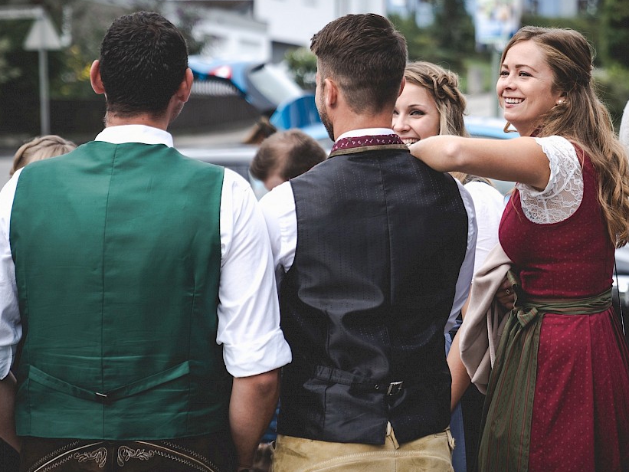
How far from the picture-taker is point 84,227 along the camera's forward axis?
198cm

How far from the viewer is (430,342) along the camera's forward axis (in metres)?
2.17

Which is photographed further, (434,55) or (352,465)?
(434,55)

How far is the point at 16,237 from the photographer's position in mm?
2008

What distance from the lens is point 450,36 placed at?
140 feet

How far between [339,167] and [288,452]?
0.79m

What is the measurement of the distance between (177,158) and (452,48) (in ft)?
139

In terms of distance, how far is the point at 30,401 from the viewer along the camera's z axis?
6.72ft

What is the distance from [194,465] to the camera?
2.05m

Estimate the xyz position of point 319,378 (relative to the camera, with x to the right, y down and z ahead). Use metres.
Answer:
(0.01, 0.38, 2.07)

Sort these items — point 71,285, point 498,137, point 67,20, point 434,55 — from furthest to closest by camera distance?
point 434,55
point 67,20
point 498,137
point 71,285

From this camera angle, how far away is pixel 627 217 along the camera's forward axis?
253 centimetres

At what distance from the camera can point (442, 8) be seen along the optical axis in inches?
1699

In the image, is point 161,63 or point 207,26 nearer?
point 161,63

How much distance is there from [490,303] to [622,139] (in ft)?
3.53

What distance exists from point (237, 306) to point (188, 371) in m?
0.21

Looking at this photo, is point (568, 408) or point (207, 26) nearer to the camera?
point (568, 408)

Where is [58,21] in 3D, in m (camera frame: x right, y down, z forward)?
(-7.98, -6.68, 24.19)

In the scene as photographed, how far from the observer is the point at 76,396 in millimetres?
2007

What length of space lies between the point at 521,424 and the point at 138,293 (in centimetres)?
128

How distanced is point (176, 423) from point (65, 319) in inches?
15.4

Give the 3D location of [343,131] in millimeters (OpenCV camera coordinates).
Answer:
(84, -301, 2231)

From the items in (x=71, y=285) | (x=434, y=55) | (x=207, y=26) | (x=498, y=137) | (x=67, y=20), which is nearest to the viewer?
(x=71, y=285)
